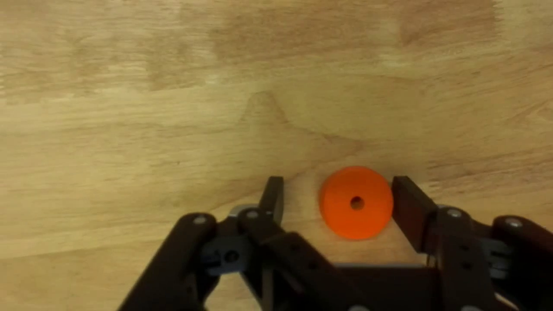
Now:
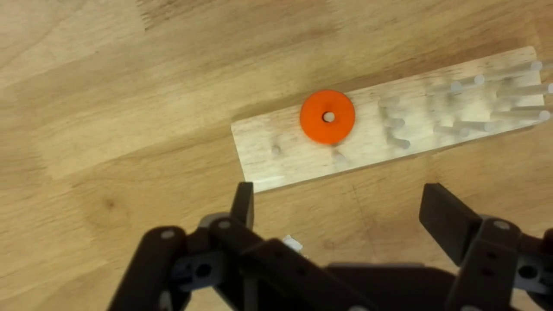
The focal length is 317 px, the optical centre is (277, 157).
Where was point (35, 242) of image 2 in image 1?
out of view
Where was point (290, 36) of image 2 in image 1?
out of view
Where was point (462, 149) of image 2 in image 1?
out of view
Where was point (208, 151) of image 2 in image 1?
out of view
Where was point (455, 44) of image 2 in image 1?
out of view
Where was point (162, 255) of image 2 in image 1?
on the gripper
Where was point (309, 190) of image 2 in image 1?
out of view
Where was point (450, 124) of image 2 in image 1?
out of view
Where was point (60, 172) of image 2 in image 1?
out of view
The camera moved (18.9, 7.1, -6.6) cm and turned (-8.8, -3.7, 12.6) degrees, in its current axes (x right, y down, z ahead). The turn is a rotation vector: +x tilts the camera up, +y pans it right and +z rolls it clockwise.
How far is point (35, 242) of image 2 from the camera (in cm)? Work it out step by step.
Same point in image 1: out of view, so can't triangulate
Estimated depth: about 25.2 cm
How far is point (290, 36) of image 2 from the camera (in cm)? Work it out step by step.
Same point in image 1: out of view, so can't triangulate
Estimated depth: about 23.0 cm
